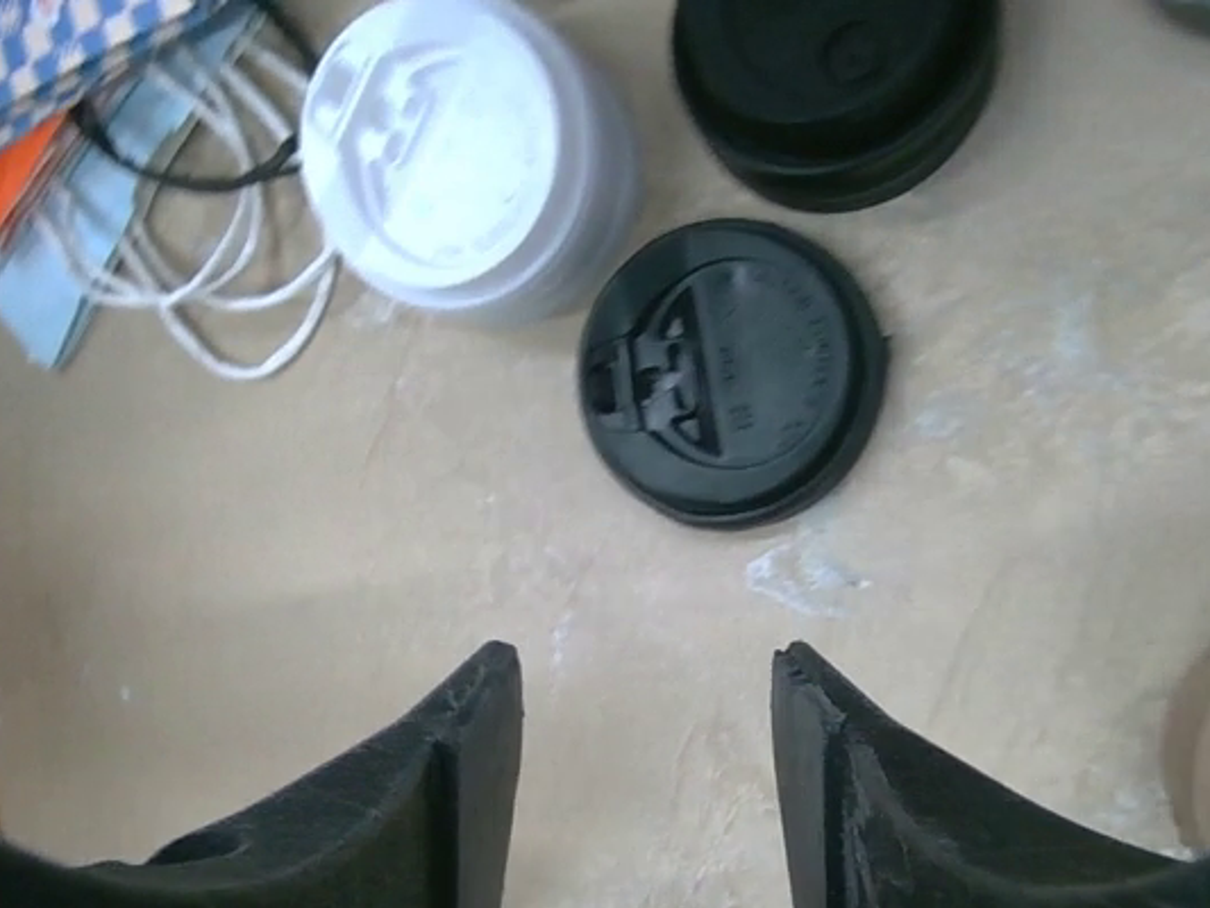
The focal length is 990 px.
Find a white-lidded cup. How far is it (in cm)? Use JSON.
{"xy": [473, 180], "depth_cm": 27.5}
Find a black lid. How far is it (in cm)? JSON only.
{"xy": [734, 346], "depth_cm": 28.0}
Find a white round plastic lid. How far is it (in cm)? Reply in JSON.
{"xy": [427, 103], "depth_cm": 27.5}
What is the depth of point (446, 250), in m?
0.281
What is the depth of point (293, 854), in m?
0.071
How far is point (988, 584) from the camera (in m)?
0.282
